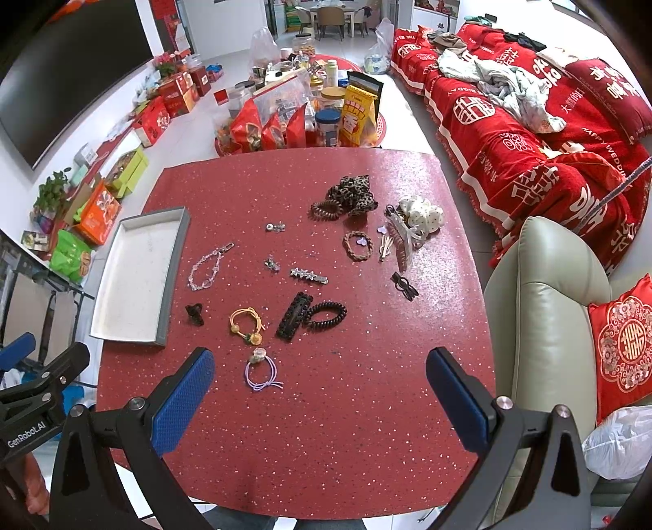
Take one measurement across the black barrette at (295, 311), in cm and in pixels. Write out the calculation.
Real size ≈ 7.9 cm
Opposite edges: (283, 338), (305, 293)
Size in the image = sqrt((305 - 283)^2 + (338 - 293)^2) = 50 px
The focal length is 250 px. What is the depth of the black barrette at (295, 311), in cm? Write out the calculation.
Depth = focal length * real size / size in the image = 250 * 7.9 / 50 = 39.5 cm
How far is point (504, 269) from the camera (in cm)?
67.6
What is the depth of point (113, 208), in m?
1.243
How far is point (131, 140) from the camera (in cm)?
143.8
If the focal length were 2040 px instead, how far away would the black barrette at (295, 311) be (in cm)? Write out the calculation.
Depth = focal length * real size / size in the image = 2040 * 7.9 / 50 = 322.3 cm
